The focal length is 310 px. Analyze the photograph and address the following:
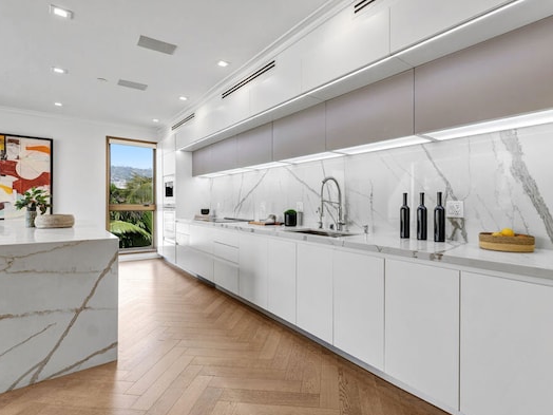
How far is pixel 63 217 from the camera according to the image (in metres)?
3.08

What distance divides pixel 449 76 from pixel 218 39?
2.11 meters

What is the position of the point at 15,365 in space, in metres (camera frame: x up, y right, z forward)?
(-0.93, -1.53, 1.94)

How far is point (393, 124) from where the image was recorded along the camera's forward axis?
199 centimetres

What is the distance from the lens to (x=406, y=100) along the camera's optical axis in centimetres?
191

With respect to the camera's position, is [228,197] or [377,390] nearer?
[377,390]

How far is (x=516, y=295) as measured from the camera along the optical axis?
1.20 m

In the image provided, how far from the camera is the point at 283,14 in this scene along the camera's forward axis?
247cm

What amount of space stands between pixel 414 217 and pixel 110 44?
320cm

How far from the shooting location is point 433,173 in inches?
80.1

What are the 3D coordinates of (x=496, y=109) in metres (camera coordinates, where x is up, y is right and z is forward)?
(0.50, 1.13, 1.49)

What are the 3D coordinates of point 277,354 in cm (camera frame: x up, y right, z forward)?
(-108, 1, 226)

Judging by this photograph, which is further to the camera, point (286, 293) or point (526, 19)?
point (286, 293)

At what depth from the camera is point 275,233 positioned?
8.80 feet

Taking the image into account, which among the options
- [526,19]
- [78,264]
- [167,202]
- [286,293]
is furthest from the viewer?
[167,202]

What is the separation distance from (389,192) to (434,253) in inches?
35.5

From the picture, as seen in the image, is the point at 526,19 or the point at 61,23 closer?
the point at 526,19

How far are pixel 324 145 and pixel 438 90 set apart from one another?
39.5 inches

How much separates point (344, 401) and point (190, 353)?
1.19 metres

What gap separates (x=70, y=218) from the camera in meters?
3.14

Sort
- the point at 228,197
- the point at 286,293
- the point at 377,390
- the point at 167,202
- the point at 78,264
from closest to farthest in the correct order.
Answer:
1. the point at 377,390
2. the point at 78,264
3. the point at 286,293
4. the point at 228,197
5. the point at 167,202

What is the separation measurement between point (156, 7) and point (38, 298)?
7.32ft

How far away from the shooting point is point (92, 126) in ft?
19.3
